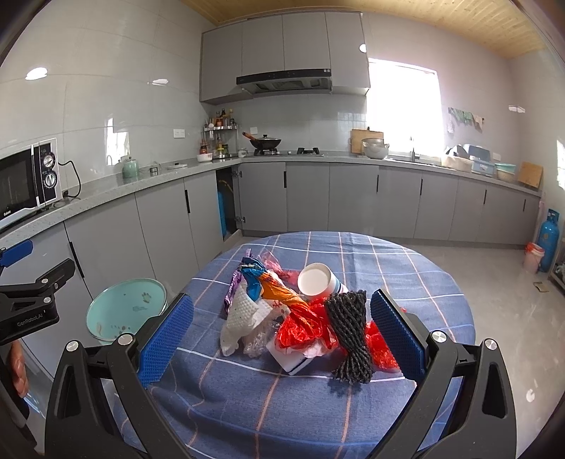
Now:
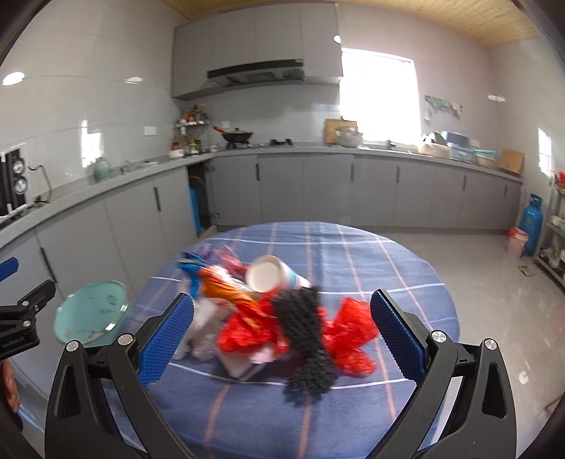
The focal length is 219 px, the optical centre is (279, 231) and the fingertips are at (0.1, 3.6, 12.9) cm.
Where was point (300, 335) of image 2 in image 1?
[348, 333]
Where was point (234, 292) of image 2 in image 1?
[290, 295]
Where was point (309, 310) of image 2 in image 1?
[358, 311]
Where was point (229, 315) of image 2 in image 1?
[281, 315]
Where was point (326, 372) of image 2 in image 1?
[368, 365]
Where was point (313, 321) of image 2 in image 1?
[360, 320]
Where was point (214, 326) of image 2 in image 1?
[266, 325]
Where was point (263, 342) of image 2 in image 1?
[316, 339]
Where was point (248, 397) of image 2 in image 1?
[296, 389]
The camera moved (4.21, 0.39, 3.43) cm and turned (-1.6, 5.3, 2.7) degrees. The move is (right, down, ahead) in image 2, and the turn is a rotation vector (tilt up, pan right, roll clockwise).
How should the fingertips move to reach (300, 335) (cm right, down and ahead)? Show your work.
Same point in image 1: (348, 333)
Lens distortion: too large to triangulate
Depth: about 19.2 cm
Right of the camera: about 2.0 cm
Down from the camera: about 10.0 cm
From the fingertips = (right, down, depth) - fingertips = (2.0, 10.0, 19.2) - (0.1, 3.6, 12.9) = (1.9, 6.4, 6.3) cm
Between the fingers? no
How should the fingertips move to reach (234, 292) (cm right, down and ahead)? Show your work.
Same point in image 1: (290, 295)
Lens distortion: small
Without the rotation = (290, 295) rotated by (1.6, -5.3, -2.7) degrees = (273, 288)
Shift in x = 273 - 234 = 39 px
Pixels from centre = 273 - 279 = -6 px
Depth = (focal length * move right - pixels from centre * move ahead) / shift = (219 * 4.21 - (-6) * 3.43) / 39 = (921.99 - (-20.58)) / 39 = 942.57 / 39 = 24.2 cm
Right of the camera: about -5.2 cm
Down from the camera: about 7.1 cm
From the fingertips = (right, down, depth) - fingertips = (-5.2, 7.1, 24.2) - (0.1, 3.6, 12.9) = (-5.3, 3.5, 11.3) cm
Between the fingers? no
